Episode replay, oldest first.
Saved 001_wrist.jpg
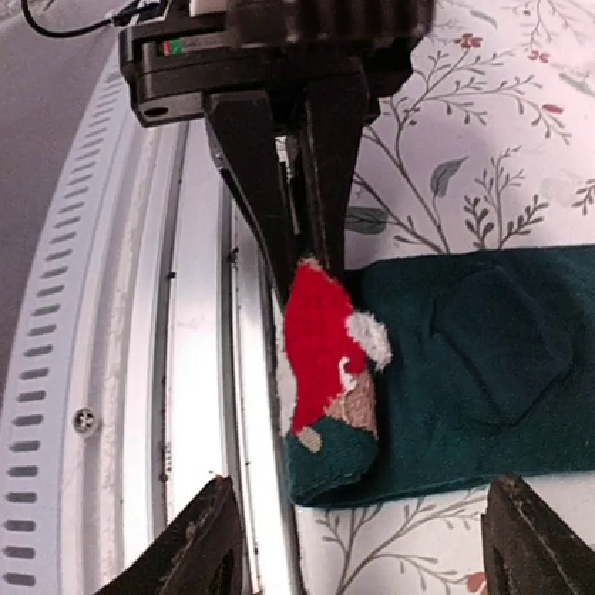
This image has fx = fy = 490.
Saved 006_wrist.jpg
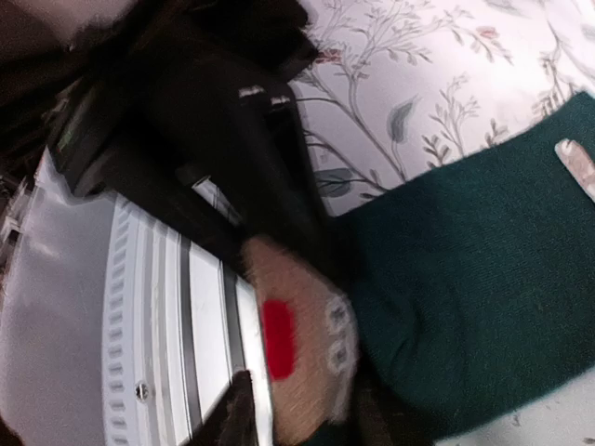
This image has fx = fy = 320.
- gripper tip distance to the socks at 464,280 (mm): 60
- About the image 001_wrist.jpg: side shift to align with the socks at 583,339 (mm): 74 to the right
